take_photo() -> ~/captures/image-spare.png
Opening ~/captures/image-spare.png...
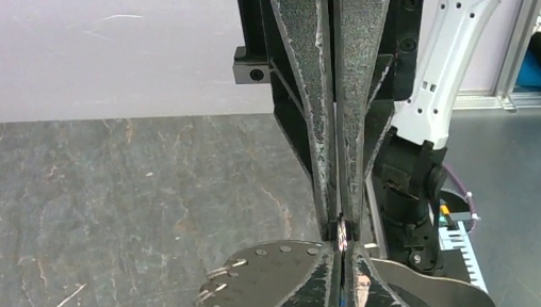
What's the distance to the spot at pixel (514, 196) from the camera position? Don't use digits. Sixty-five centimetres
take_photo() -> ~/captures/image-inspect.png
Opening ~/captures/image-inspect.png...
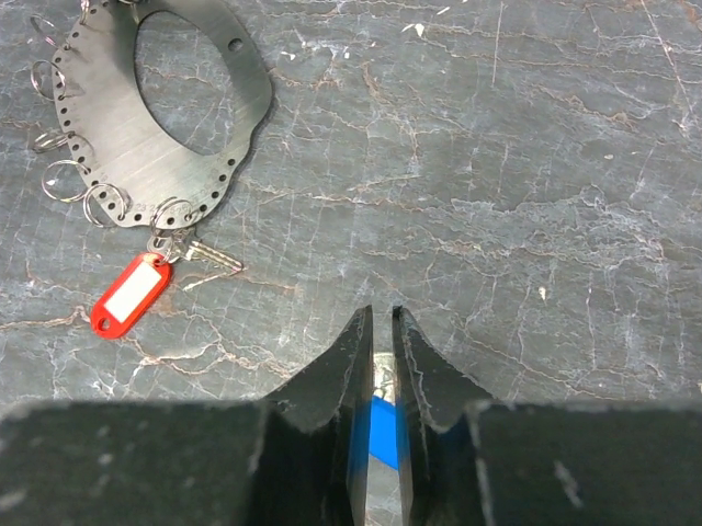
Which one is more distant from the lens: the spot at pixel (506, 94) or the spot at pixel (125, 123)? The spot at pixel (125, 123)
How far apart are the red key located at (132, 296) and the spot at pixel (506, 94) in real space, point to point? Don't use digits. Twenty-one centimetres
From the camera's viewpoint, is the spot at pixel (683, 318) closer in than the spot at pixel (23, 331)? Yes
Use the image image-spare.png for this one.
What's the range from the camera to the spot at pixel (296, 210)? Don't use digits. Sixty-seven centimetres
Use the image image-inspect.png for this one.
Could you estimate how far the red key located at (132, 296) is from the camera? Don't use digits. Twenty-four centimetres
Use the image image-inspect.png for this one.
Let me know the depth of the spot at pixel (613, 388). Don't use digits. Nineteen centimetres
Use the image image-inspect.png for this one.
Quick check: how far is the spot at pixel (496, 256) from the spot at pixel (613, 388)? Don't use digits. Seven centimetres
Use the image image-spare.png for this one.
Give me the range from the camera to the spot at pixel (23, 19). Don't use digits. Eighty centimetres
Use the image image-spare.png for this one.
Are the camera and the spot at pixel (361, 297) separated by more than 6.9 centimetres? Yes
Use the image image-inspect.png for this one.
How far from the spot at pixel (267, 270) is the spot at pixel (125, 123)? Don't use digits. Thirteen centimetres
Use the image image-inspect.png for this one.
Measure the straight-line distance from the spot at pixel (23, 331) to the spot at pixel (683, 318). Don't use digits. Thirty-one centimetres
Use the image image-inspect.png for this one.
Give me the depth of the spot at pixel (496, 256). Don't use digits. Twenty-one centimetres
